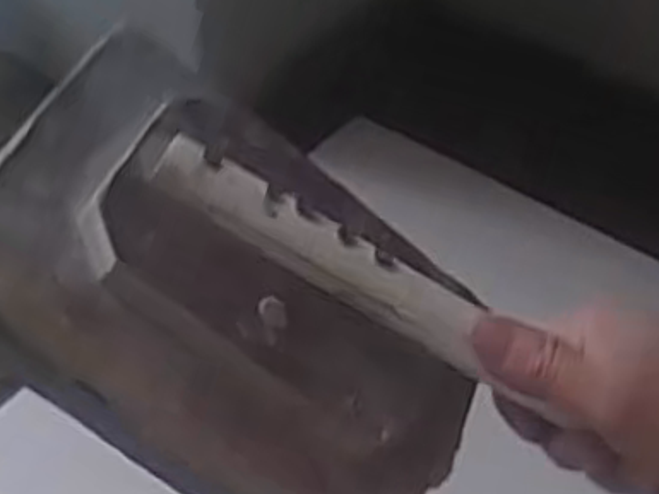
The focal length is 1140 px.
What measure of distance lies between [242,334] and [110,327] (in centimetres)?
4.8

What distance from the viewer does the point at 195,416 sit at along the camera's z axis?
0.417 meters

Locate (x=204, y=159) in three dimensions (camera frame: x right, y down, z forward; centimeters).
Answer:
(-4.7, -3.3, 43.8)

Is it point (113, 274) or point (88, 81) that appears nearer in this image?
point (113, 274)

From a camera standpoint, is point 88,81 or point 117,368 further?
point 88,81

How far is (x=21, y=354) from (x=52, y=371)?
0.041 feet

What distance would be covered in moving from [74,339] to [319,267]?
0.097 m

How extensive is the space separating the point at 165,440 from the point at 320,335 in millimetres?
73

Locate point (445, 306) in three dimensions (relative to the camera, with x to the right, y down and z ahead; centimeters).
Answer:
(4.6, 2.4, 44.8)

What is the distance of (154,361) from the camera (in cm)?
41.2

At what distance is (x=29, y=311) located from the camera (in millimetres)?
404

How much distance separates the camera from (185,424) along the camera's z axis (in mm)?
418

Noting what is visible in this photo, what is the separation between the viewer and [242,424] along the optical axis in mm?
421

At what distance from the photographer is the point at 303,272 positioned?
1.466ft

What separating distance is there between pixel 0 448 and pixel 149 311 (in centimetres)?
33.1

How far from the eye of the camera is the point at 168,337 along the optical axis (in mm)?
414

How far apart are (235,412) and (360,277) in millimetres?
72

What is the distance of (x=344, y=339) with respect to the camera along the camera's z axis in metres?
0.449

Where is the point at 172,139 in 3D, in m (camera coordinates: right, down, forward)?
(-0.060, -0.041, 0.443)

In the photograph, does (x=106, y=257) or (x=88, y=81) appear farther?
(x=88, y=81)

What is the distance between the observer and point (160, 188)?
0.435 m
